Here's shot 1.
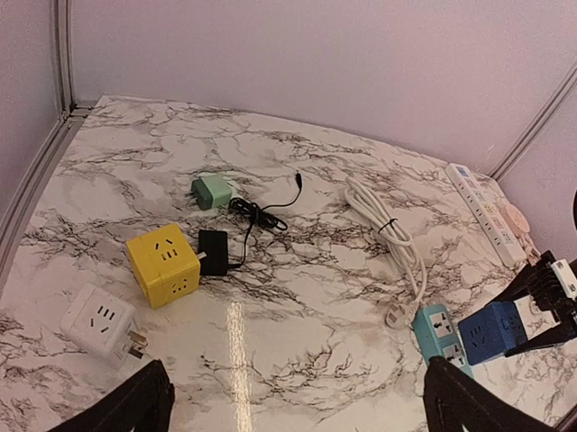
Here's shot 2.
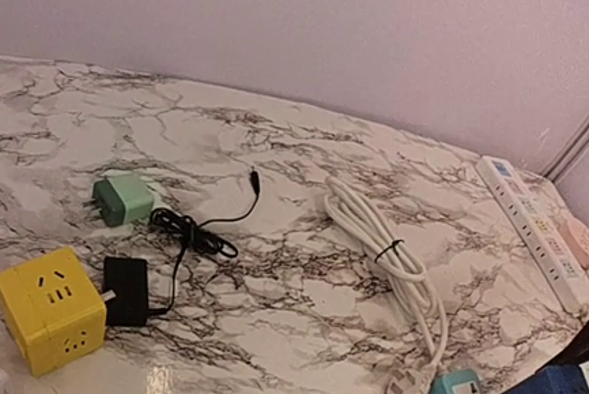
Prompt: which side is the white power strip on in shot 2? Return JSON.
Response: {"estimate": "right"}

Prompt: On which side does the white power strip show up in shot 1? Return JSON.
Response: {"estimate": "right"}

